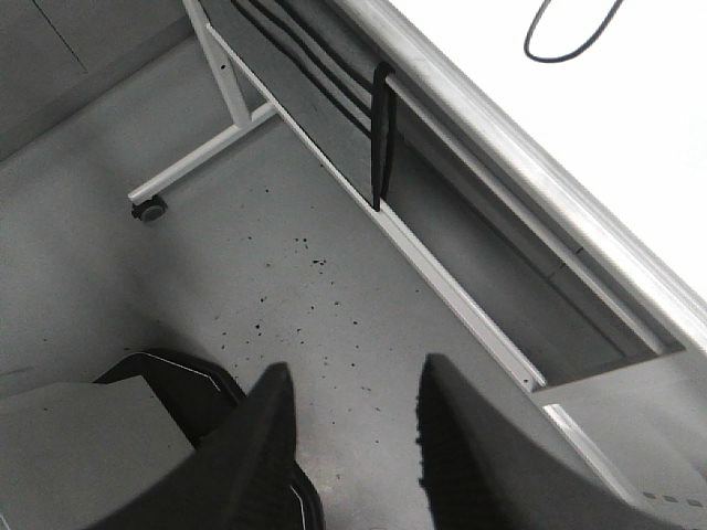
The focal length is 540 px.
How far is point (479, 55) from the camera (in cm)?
29.7
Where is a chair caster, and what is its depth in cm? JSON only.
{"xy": [152, 209], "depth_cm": 115.8}
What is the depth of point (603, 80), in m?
0.258
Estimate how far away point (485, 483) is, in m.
0.070
